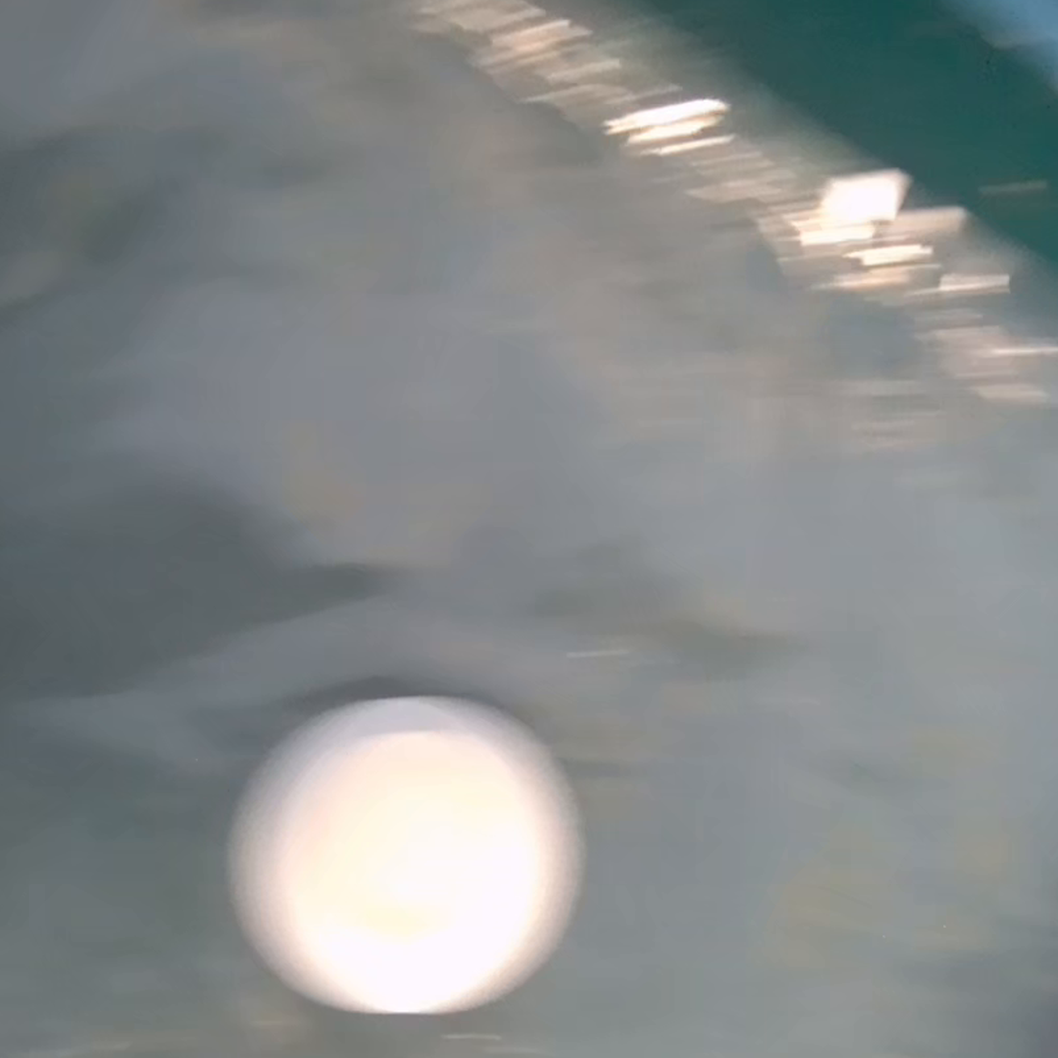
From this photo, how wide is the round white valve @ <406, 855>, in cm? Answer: roughly 6.2 centimeters
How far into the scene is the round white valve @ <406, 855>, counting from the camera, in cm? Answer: roughly 15.7 centimeters
